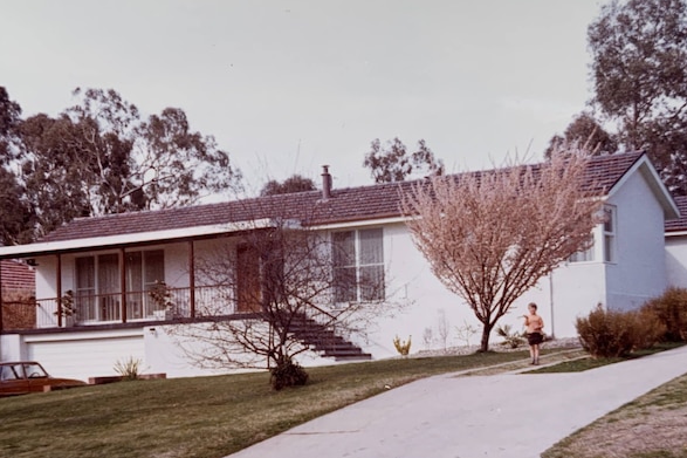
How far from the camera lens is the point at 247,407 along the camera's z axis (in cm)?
1951

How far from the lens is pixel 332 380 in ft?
71.2

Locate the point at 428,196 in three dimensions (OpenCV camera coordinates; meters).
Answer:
(2.09, -0.80, 26.46)

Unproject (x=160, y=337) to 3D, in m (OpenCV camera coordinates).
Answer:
(-5.19, 3.09, 30.57)

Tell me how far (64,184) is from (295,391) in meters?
33.8

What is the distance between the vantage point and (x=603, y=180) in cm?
2779

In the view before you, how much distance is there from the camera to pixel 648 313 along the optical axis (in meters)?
21.7

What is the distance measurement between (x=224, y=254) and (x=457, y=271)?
5537 mm

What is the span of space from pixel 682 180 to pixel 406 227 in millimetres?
29748

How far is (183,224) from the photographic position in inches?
1368

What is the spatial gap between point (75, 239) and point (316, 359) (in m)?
10.4

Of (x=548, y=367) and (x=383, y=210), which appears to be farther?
(x=383, y=210)

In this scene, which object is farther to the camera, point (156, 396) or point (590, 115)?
point (590, 115)

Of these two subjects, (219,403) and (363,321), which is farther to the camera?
(363,321)

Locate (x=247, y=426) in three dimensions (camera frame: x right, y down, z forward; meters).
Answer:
(-1.56, 3.21, 17.43)

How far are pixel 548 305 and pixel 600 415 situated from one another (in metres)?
12.6

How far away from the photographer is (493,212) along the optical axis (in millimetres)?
24553

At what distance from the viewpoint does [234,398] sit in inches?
818

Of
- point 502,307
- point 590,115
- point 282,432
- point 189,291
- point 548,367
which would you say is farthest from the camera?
point 590,115

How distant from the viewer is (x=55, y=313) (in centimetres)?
3431

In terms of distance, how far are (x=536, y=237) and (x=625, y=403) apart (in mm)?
9288

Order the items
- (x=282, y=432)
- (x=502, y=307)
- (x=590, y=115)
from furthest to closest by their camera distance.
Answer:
(x=590, y=115)
(x=502, y=307)
(x=282, y=432)

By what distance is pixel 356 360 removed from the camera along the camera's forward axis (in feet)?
93.1
